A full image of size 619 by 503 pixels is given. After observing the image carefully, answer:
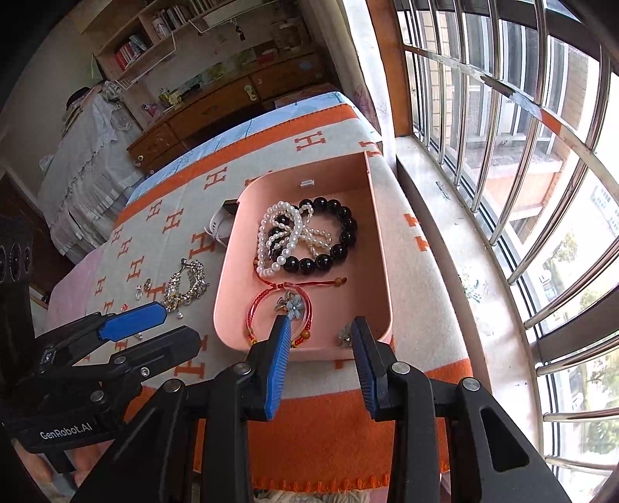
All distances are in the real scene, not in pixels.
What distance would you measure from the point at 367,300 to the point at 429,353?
6.4 centimetres

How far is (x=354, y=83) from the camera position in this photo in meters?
0.53

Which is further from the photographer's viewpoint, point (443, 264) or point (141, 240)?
point (443, 264)

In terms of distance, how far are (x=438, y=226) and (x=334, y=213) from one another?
49.3 cm

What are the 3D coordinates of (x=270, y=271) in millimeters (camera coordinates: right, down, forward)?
(-43, 5, 207)

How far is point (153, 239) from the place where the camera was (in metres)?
0.35

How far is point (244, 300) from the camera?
0.675 feet

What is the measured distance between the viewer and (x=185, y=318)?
23.4 cm

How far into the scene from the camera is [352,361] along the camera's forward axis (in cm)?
16.5

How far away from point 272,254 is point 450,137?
0.73 m

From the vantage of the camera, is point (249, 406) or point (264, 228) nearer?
point (249, 406)

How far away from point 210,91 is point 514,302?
1.41m

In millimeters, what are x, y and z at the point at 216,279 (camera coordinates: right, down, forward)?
(-116, 15, 247)

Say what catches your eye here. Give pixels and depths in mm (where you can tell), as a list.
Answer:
- pink open box (227, 271): 189 mm
- red string bracelet (255, 305)
- black bead bracelet (340, 248)
- barred window (502, 193)
- pearl strand (270, 236)

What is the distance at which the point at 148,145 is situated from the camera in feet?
3.12

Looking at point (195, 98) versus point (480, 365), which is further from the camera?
point (195, 98)

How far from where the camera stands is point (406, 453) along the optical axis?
0.04 m

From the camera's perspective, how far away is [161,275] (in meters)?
0.29
